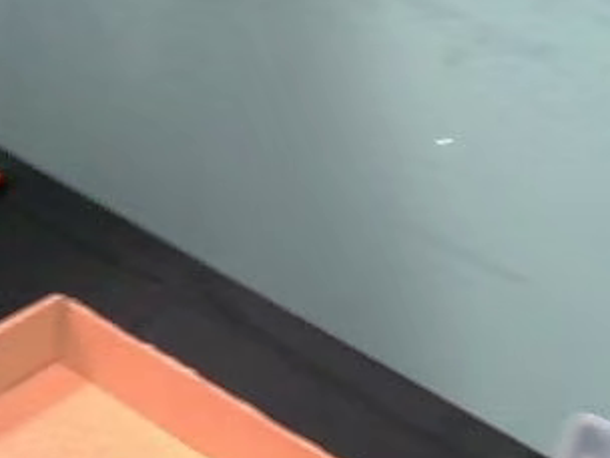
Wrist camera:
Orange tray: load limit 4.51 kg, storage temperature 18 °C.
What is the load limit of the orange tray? The load limit of the orange tray is 4.51 kg.
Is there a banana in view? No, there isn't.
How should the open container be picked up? Grip it gently by one of its thin side walls and keep it level so the wall doesn't bend.
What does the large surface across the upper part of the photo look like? It is a smooth, pale grey-green surface with a few faint marks, and a dark area runs along its edge.
Seen from the camera, which is farther off, point (444, 436) or point (308, 137)? Point (308, 137)
